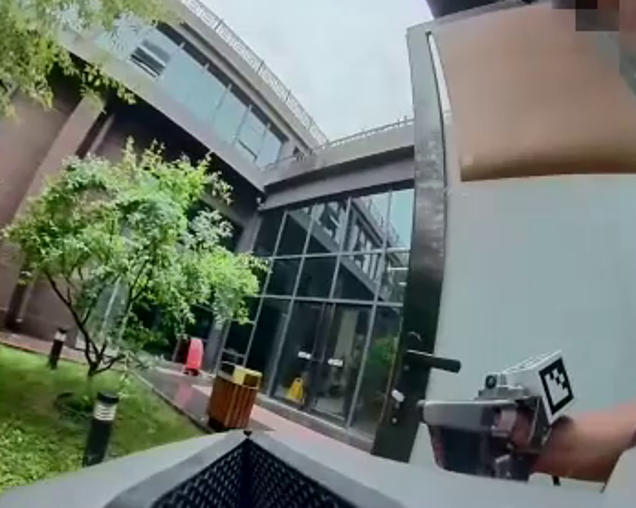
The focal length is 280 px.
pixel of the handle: column 431, row 362
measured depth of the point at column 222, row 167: 7.32 metres
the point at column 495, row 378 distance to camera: 0.32 metres
